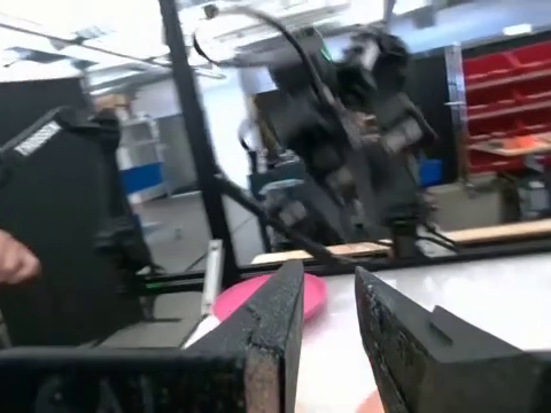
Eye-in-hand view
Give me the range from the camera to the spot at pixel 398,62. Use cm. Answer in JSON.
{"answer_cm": 63}
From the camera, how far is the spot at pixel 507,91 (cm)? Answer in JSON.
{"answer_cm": 340}
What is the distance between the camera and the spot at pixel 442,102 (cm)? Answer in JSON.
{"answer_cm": 351}
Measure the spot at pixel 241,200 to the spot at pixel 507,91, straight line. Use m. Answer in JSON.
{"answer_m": 3.66}
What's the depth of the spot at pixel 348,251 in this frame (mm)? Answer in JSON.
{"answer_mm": 779}
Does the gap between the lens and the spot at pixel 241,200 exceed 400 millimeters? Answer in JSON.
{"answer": true}
